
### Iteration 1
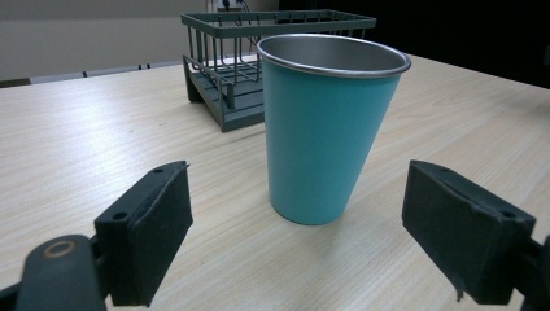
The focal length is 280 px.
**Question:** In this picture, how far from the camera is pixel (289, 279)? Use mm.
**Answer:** 164

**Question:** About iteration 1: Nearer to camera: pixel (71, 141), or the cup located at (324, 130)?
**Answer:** cup located at (324, 130)


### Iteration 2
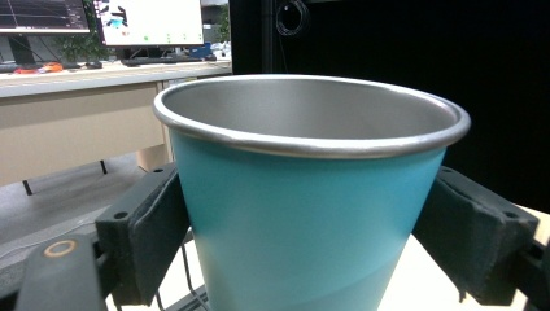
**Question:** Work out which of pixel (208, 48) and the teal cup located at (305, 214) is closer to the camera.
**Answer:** teal cup located at (305, 214)

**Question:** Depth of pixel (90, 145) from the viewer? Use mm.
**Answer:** 1373

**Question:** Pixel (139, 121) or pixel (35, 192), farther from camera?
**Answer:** pixel (35, 192)

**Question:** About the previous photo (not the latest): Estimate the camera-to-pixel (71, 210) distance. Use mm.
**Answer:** 195


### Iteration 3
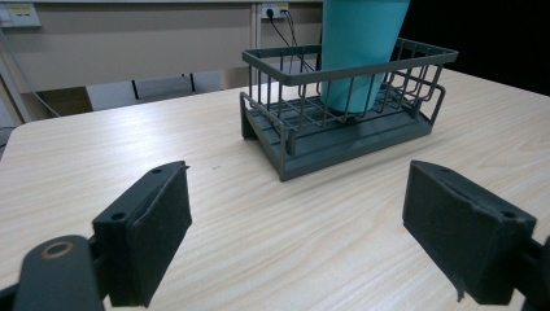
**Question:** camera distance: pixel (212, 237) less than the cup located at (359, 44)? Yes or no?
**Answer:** yes

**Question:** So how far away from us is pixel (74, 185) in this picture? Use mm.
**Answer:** 259

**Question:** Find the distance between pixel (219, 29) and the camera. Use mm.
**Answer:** 1563

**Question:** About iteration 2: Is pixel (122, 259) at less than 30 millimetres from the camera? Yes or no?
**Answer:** no

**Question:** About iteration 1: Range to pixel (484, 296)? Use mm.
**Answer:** 68

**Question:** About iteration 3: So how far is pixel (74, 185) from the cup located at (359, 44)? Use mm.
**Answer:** 295

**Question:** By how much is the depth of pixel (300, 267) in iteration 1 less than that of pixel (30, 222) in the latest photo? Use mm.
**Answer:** 50

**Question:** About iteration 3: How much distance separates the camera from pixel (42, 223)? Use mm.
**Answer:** 220

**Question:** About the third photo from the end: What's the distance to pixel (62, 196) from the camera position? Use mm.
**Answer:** 206

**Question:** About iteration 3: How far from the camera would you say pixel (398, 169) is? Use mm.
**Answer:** 300

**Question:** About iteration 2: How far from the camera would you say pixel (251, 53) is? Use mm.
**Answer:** 1407

